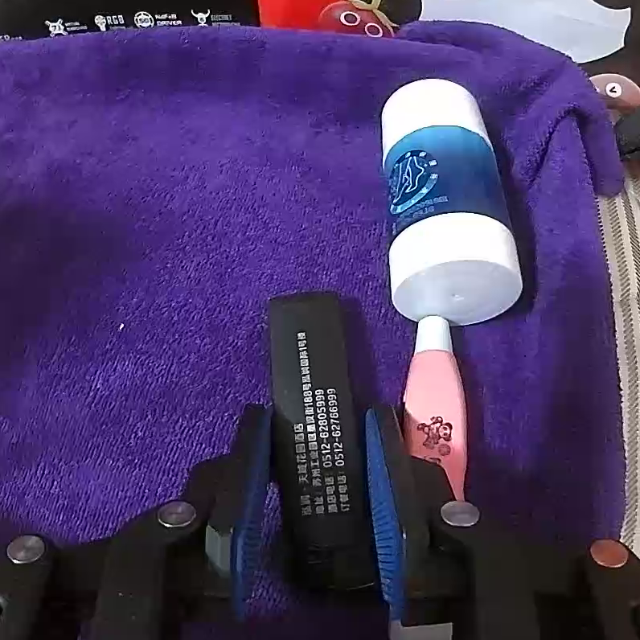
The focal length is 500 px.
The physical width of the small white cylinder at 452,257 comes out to 3 cm.
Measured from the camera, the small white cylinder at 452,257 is 12 cm away.
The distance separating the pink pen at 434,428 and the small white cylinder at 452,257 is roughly 4 cm.
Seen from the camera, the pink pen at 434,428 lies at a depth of 12 cm.
